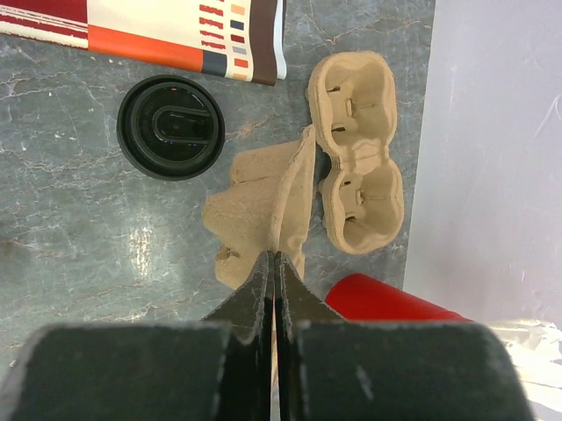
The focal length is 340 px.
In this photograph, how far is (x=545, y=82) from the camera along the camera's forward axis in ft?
1.301

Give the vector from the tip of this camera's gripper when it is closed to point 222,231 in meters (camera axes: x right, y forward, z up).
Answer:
(-0.029, 0.038, 0.009)

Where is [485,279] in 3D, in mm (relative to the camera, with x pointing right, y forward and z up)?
(276, 457, -92)

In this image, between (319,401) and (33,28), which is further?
(33,28)

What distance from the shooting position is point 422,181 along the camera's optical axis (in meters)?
0.522

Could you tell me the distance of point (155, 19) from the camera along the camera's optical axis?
298mm

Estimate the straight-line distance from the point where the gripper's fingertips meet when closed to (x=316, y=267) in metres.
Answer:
0.286

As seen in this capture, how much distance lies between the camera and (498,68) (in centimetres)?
44.2

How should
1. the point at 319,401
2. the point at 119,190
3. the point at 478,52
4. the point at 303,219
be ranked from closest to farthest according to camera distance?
the point at 319,401, the point at 303,219, the point at 119,190, the point at 478,52

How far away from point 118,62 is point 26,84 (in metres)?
0.072

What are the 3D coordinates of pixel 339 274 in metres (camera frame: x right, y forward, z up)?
(0.078, 0.446, -0.082)

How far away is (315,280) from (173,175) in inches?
8.89

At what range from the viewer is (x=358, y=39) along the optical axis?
41.2cm

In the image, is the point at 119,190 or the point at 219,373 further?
the point at 119,190

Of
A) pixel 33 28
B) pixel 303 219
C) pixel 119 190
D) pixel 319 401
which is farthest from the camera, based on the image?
pixel 119 190

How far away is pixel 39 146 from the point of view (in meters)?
0.274

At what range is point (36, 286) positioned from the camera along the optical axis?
0.937 feet

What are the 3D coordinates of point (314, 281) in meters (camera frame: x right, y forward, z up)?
(0.044, 0.429, -0.088)

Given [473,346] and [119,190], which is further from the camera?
[119,190]

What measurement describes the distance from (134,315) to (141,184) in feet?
0.413

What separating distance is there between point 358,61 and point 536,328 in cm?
28.8

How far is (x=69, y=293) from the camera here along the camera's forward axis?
0.299 meters

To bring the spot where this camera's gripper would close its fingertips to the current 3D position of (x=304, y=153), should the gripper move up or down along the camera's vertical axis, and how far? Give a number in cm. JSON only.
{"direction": "up", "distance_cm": 5.1}

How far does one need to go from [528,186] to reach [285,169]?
383 mm

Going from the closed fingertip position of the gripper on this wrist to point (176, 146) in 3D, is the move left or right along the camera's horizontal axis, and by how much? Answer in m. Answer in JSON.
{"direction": "left", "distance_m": 0.083}

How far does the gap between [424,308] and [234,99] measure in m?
0.293

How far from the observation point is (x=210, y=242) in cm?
35.6
